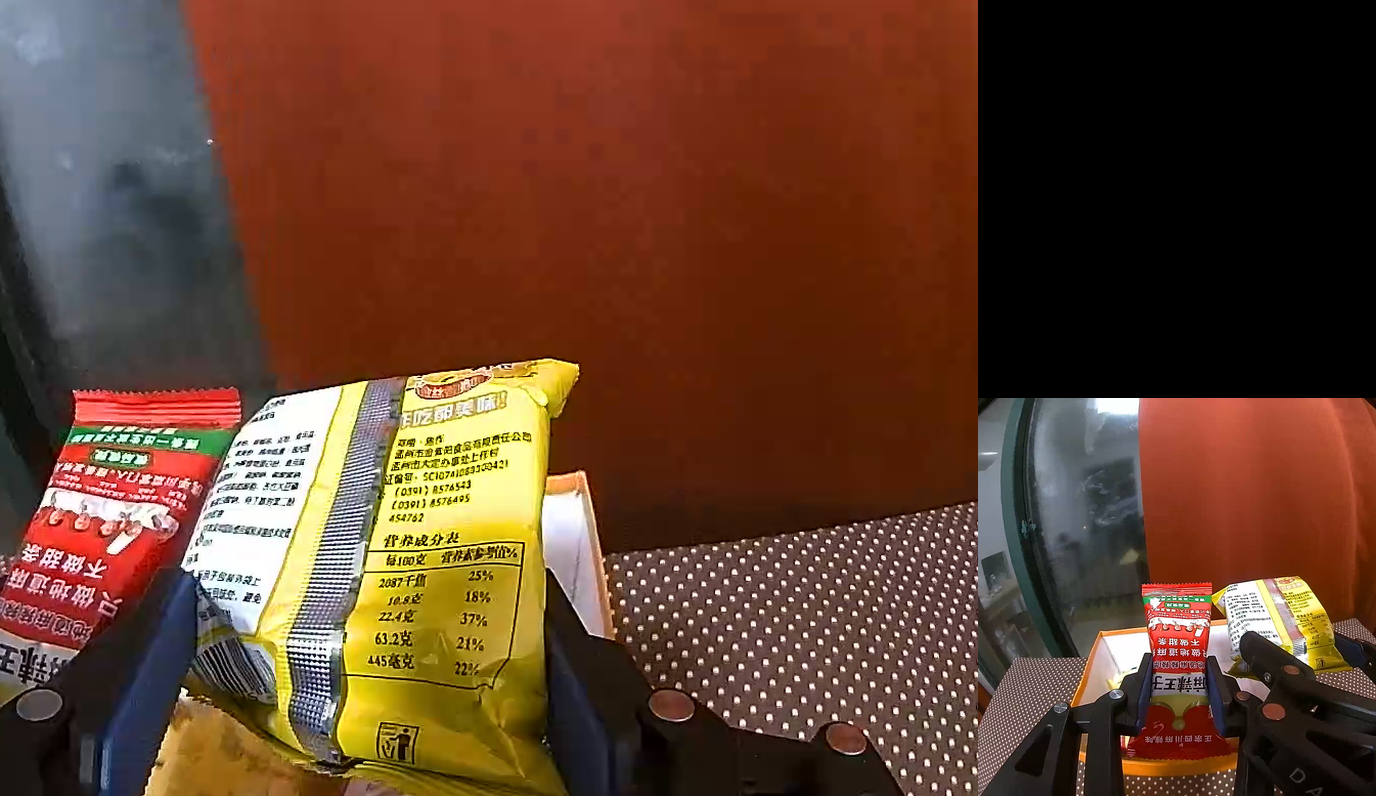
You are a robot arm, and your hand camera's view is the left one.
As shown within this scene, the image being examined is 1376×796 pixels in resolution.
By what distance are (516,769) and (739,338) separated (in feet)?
1.11

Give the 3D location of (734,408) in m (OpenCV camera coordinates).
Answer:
(0.165, 0.006, 0.398)

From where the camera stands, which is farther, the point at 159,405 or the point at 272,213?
the point at 272,213

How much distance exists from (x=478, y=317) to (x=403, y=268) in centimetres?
5.1

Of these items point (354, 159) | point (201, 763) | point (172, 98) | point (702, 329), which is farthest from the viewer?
point (172, 98)

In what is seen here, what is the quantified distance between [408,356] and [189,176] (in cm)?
30.4

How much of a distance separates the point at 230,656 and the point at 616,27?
1.040 ft

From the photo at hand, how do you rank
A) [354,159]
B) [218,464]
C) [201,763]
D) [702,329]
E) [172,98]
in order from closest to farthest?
[218,464] → [201,763] → [354,159] → [702,329] → [172,98]

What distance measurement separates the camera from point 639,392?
0.39 meters

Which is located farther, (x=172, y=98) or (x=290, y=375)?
(x=172, y=98)

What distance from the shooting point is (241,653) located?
0.321ft

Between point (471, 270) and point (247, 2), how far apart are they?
19.2cm

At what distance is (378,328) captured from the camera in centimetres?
36.5

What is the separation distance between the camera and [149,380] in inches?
23.55

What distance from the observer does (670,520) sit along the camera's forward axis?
17.57 inches

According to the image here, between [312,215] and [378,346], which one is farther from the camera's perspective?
[378,346]

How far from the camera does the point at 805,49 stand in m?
0.28

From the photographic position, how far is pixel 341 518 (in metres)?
0.11

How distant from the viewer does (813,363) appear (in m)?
0.38

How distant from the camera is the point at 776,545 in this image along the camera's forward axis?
42.1 centimetres

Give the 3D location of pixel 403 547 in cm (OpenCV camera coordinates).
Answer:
(-1.4, 2.5, 10.4)

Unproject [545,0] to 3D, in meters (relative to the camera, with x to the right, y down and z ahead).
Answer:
(0.038, -0.197, 0.271)

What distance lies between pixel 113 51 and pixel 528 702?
23.53 inches
